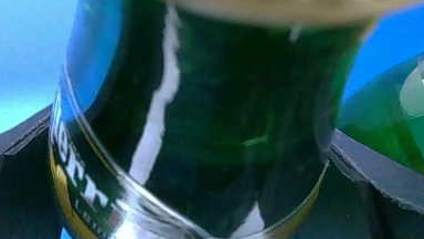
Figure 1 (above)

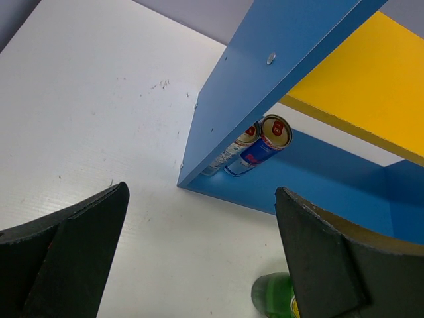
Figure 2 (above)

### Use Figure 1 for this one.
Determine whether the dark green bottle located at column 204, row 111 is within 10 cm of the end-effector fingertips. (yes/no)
yes

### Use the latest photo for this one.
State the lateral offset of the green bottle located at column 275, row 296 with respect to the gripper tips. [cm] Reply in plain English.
Close to 9.5 cm right.

